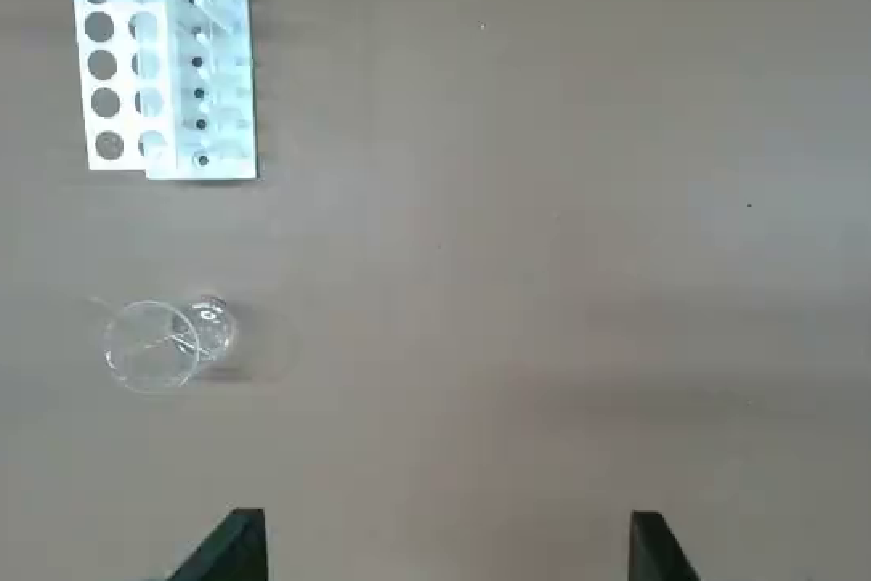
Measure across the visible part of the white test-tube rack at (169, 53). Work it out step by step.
True size ≈ 14.2 cm
Opposite edges: (79, 57), (252, 47)
Size in the image = √((252 − 79)² + (57 − 47)²) = 173 px
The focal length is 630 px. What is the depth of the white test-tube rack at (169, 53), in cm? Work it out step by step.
Distance from the camera = focal length × true size ÷ size in the image = 630 × 14.2 ÷ 173 = 51.7 cm
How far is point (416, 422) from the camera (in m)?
0.615
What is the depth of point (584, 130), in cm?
58.3
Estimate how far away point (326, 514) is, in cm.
62.5
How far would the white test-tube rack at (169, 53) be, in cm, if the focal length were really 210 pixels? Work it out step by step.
Distance from the camera = focal length × true size ÷ size in the image = 210 × 14.2 ÷ 173 = 17.2 cm
